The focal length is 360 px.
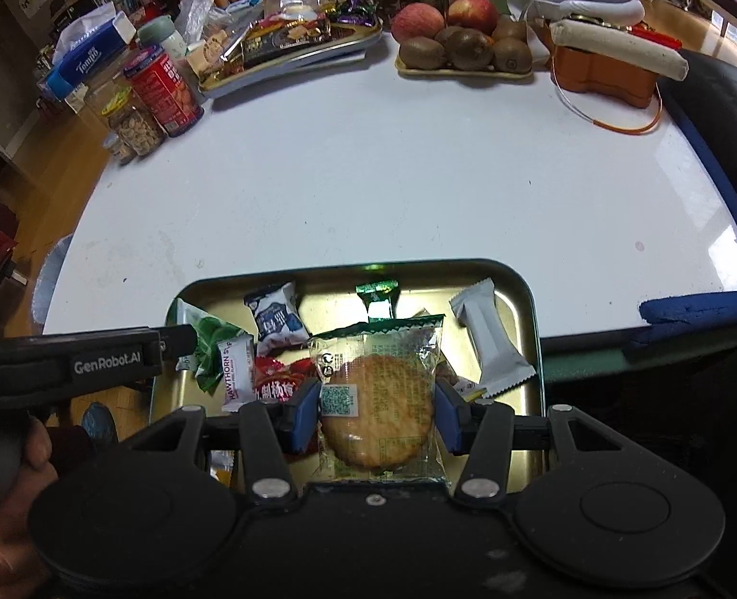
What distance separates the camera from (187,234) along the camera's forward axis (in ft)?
1.25

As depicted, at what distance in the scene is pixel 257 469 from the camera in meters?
0.06

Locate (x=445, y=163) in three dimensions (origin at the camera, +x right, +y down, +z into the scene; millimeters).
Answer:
(78, -138, 338)

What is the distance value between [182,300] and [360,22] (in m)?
0.46

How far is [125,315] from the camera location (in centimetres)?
35.8

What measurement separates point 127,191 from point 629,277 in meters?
0.68

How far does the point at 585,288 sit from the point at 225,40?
65.9 cm

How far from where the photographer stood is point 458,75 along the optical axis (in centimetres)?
39.8

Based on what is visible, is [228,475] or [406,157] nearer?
[228,475]

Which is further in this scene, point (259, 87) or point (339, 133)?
point (259, 87)

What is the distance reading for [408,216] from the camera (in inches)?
12.66

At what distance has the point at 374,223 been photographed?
326 millimetres

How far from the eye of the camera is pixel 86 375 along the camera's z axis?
0.293ft

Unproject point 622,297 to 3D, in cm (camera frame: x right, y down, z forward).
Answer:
(21.4, -0.2, 24.6)

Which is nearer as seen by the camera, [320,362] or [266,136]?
[320,362]

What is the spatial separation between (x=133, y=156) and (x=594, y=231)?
70.4cm

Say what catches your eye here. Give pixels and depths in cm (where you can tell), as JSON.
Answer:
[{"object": "gold metal tray", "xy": [526, 291], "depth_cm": 22.9}, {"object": "clear-wrapped round cookie packet", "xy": [378, 397]}, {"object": "white Hawthorn Strip packet", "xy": [237, 368], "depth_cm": 27.7}, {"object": "red packet", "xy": [278, 382], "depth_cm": 24.7}, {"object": "white bar", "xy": [488, 339], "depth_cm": 23.4}]

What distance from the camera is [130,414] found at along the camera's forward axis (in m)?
0.64
